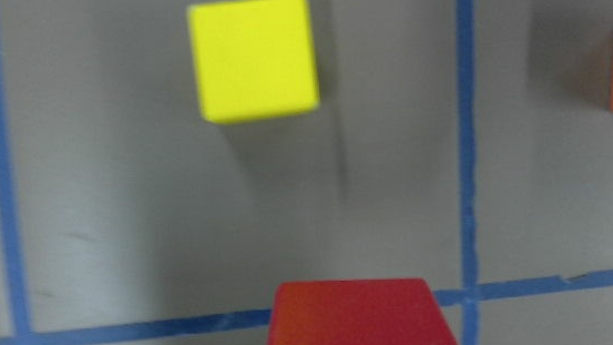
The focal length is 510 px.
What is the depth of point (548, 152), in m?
0.29
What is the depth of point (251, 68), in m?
0.22
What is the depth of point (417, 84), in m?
0.28
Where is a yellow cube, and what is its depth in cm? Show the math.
Location: (253, 44)
Opposite edges: (194, 66), (312, 51)
Span in the image = sqrt((312 - 194)**2 + (66 - 51)**2) = 119 px
Real span ~ 5.1 cm
Distance from the camera = focal length * real span / span in the image = 510 * 5.1 / 119 = 21.9 cm
